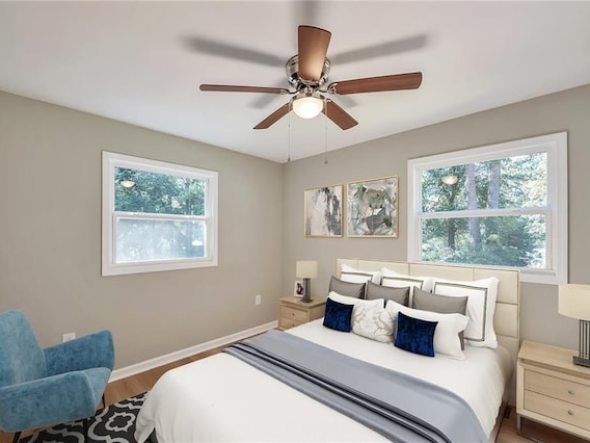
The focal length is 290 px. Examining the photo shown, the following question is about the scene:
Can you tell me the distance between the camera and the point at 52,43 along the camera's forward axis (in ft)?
5.48

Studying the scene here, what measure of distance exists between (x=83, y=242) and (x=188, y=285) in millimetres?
1203

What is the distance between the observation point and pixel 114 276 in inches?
111

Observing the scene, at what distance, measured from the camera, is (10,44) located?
167 cm

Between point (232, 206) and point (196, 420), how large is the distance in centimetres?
278

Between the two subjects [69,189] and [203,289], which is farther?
[203,289]

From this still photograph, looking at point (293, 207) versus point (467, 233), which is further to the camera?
point (293, 207)

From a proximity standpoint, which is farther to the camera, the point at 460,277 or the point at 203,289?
the point at 203,289

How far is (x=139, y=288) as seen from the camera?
9.85ft

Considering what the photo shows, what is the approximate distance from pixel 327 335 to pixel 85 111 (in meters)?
3.04

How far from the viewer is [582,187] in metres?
2.28

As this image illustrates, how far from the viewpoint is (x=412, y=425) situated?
1375 mm

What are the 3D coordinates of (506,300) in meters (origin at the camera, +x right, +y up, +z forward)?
(1.79, -0.67, 2.50)

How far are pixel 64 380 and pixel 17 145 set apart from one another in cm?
193

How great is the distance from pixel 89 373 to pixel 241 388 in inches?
45.3

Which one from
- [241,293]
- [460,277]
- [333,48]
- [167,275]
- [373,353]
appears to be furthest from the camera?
[241,293]

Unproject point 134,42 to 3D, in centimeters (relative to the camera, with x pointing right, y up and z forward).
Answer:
(-96, 107, 168)

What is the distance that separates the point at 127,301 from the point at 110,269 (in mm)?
376

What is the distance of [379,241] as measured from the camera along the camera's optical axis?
3.46 meters

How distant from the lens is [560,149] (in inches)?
92.8

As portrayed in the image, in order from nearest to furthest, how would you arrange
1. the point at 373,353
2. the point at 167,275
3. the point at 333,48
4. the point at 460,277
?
the point at 333,48
the point at 373,353
the point at 460,277
the point at 167,275

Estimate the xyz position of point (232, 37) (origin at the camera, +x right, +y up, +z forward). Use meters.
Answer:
(-0.37, 1.08, 1.67)

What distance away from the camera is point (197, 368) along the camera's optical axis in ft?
6.18
